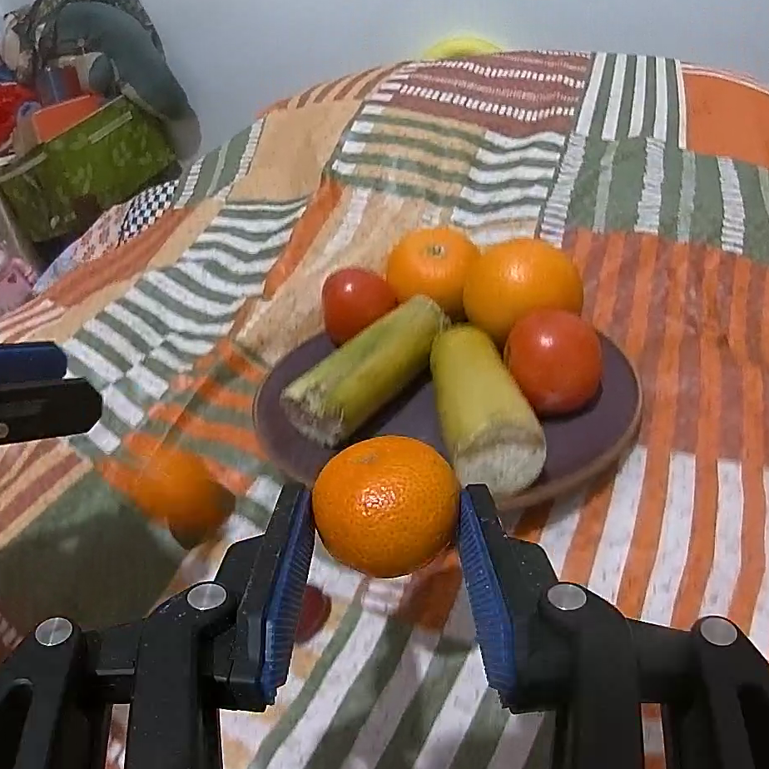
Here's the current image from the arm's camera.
Suppose the image is cut in two down the middle and only the right piece is saved. Is the tomato near (554, 355) in the saved piece?
a) yes
b) no
a) yes
Which way, left or right, should the view swing so the shot moves off the tomato near (554, 355) and onto the small orange near (384, 498)?
a) right
b) left
b) left
If a flash went off at the camera, which object would its light reach last, the tomato near (554, 355) or the small orange near (384, 498)?
a) the tomato
b) the small orange
a) the tomato
